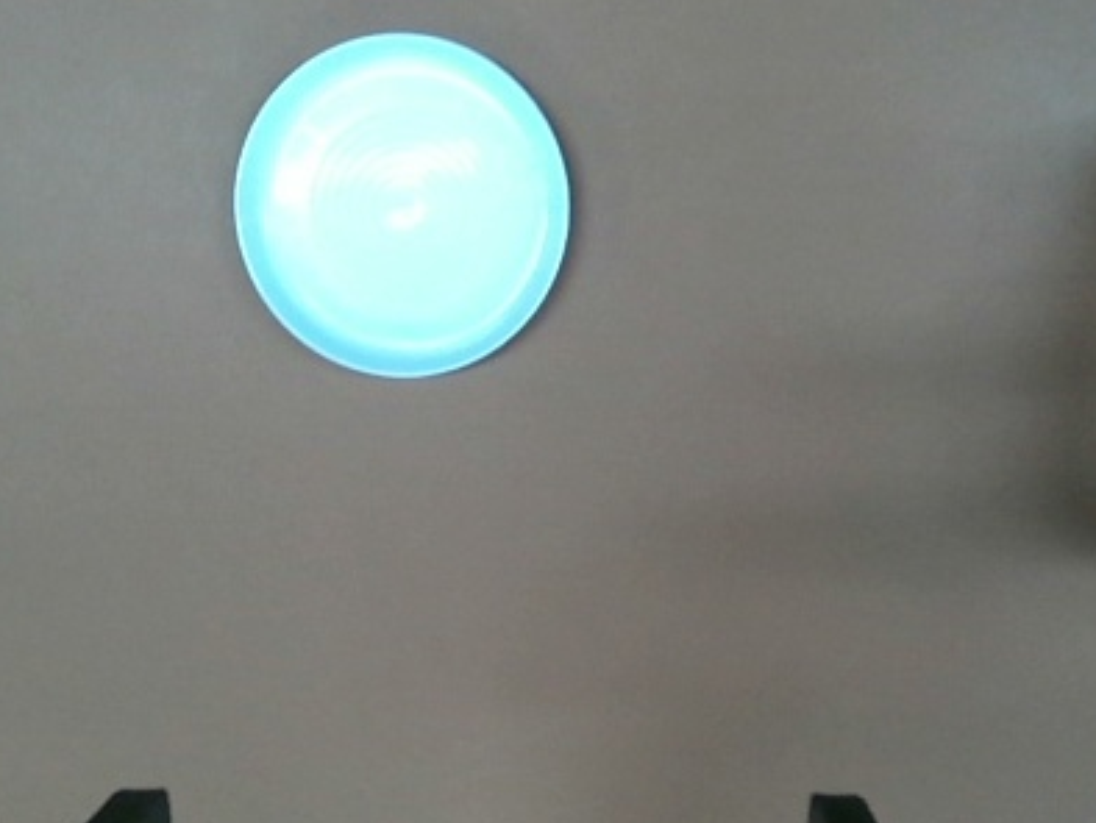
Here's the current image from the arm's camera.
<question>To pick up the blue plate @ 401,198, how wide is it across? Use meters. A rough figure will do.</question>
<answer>around 0.18 meters</answer>
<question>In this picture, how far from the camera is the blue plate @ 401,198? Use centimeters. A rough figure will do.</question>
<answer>around 60 centimeters</answer>
